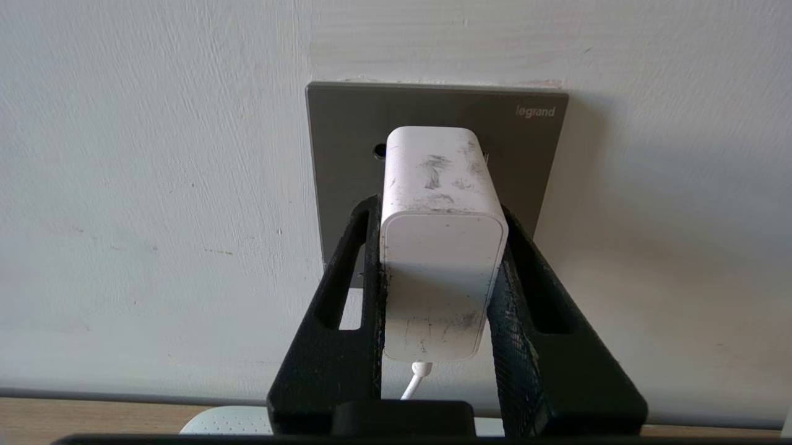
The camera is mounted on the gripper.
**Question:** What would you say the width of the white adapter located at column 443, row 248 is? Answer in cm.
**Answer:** approx. 3.0 cm

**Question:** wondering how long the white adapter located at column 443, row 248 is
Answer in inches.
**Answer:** approx. 2.8 in

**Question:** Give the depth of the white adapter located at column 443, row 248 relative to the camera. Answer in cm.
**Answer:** approx. 9.9 cm

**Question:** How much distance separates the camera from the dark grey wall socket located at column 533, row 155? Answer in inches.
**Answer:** approx. 5.9 in

